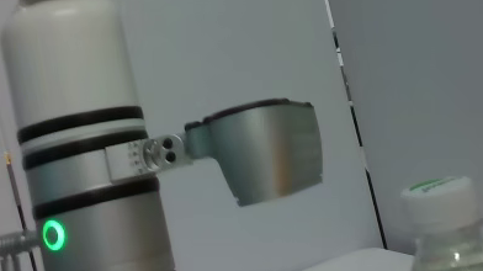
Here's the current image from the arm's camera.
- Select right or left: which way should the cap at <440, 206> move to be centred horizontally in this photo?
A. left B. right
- A.
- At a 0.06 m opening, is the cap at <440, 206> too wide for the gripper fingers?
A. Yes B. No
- B.
